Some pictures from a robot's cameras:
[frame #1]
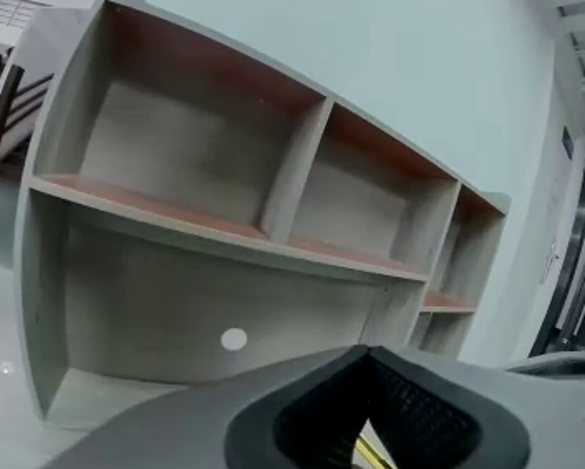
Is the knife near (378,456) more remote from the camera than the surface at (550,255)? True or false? False.
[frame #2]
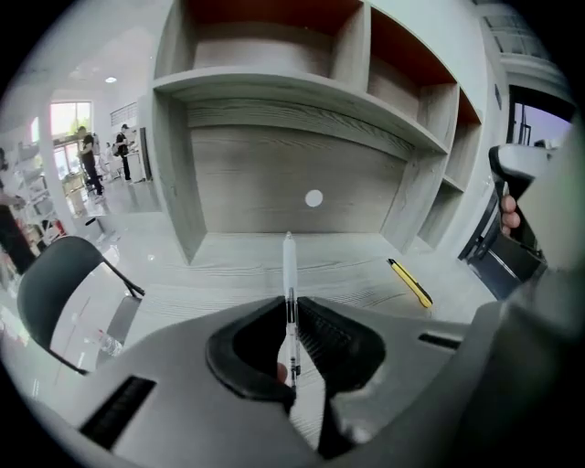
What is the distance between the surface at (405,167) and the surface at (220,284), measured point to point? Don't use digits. Six hundred nine millimetres.
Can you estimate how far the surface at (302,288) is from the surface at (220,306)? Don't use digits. One hundred fifty-nine millimetres.
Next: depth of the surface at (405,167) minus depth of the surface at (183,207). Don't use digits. One hundred nine millimetres.
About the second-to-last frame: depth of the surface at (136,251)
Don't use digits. Three hundred ninety-seven millimetres.
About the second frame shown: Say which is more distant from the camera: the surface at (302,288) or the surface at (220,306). The surface at (302,288).
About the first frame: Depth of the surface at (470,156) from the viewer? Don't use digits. Five hundred eighty millimetres.
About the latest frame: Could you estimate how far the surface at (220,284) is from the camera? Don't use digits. Two hundred forty-eight millimetres.
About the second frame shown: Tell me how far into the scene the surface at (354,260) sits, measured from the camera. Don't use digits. Three hundred fifty millimetres.
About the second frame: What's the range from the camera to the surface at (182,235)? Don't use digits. Two hundred thirty-eight millimetres.
